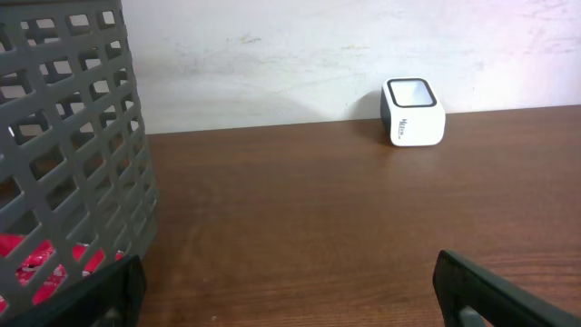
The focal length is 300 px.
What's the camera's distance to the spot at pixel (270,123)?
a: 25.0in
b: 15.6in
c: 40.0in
a: 25.0in
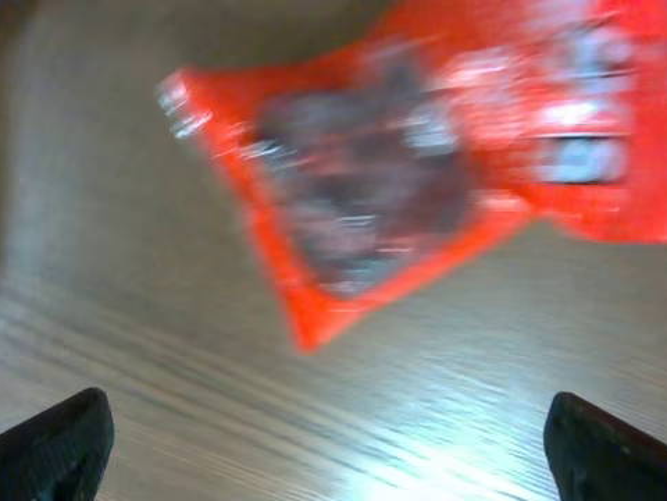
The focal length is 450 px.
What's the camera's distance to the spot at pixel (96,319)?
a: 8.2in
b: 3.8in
a: 8.2in
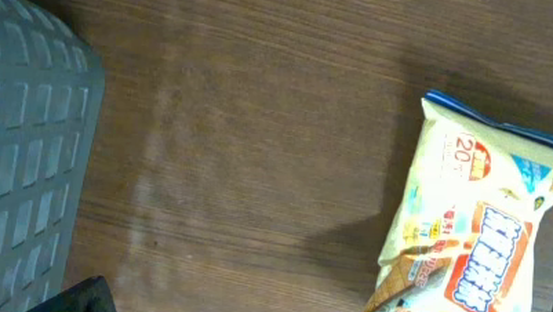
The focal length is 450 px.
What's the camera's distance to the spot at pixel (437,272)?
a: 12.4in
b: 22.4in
a: 12.4in
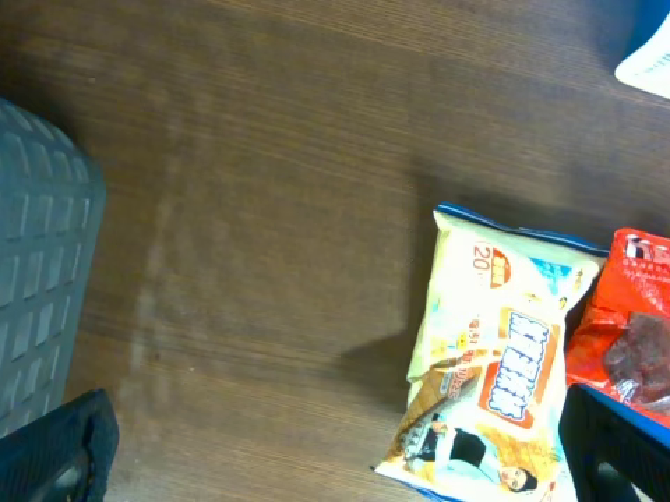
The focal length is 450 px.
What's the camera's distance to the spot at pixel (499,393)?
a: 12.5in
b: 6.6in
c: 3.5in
a: 12.5in
